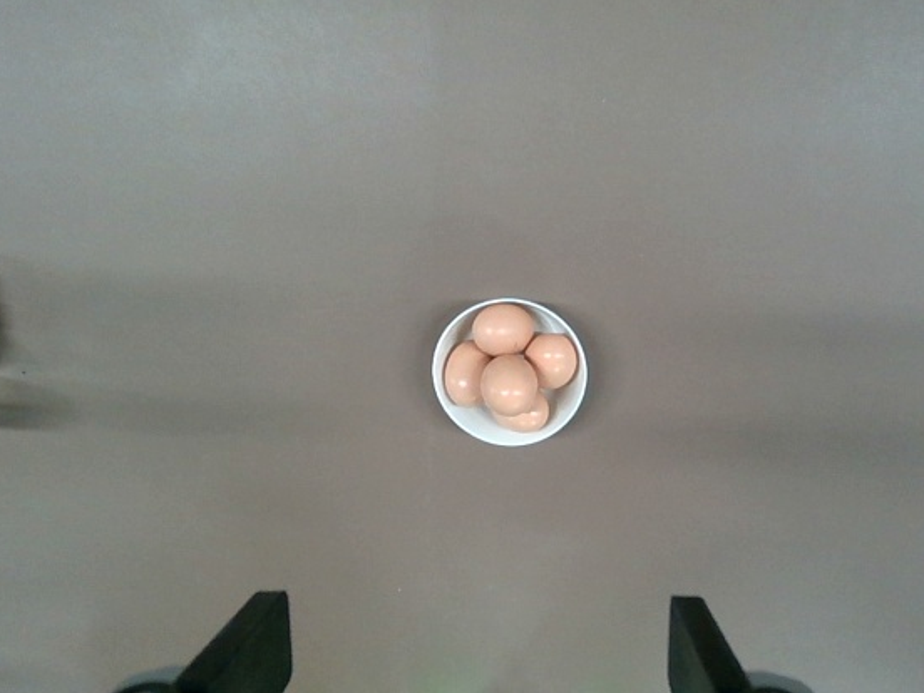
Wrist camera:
- The white bowl at (477, 422) is on the left or the right of the end effector? Reply in plain English.
- Should be left.
- Is the egg at (511, 380) beyond where the jaws end up after a 40 centimeters advance along their pointing direction? Reply YES or NO.
- NO
- What would it take, sideways and vertically, for the arm to point at the egg at (511, 380)? Reply in plain English.
- Jog 0.2 centimeters to the right and 1.8 centimeters up.
- Still short of the white bowl at (477, 422) after the jaws advance 70 centimeters straight ahead? Reply YES or NO.
- NO
